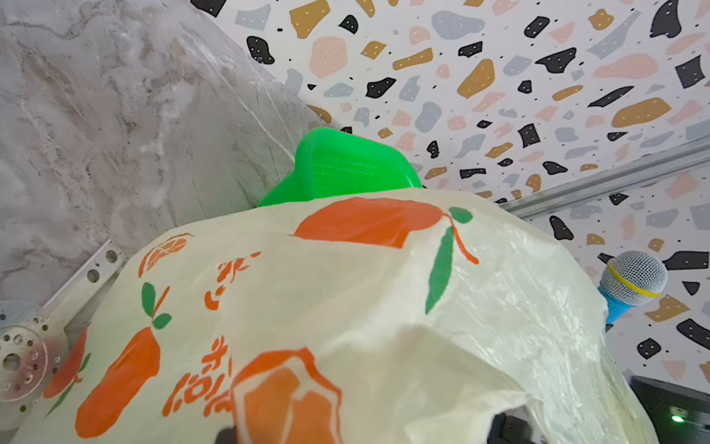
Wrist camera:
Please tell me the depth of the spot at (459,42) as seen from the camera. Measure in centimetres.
58.4 cm
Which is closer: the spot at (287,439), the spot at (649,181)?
the spot at (287,439)
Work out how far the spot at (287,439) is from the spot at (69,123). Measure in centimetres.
30.1 cm
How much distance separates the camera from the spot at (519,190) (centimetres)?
88.7 cm
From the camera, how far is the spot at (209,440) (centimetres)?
10.4 cm
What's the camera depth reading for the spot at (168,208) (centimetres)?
34.3 cm
